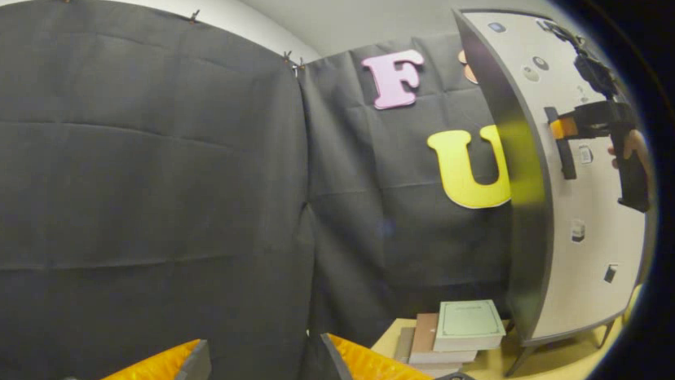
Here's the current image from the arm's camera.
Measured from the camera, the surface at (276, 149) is 102.1 cm away.
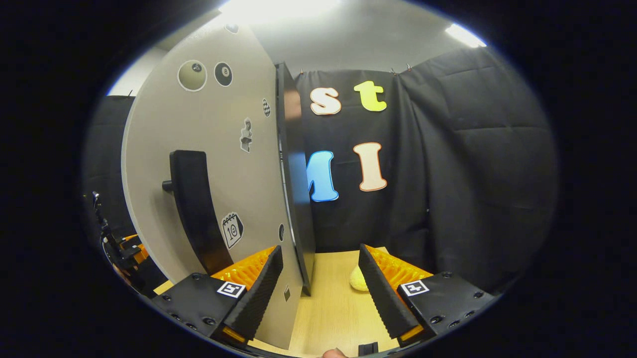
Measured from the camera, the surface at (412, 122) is 76.0 cm away.
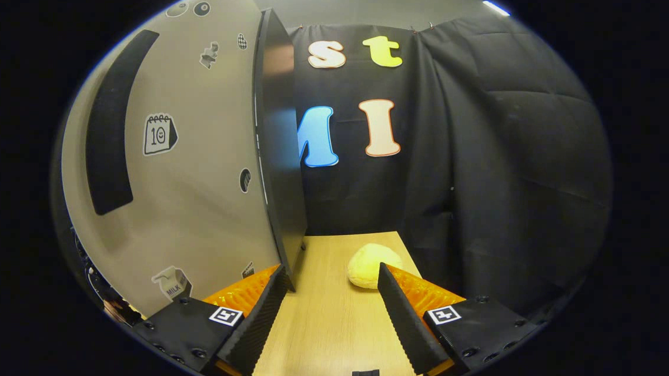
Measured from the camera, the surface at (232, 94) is 22.9 cm away.
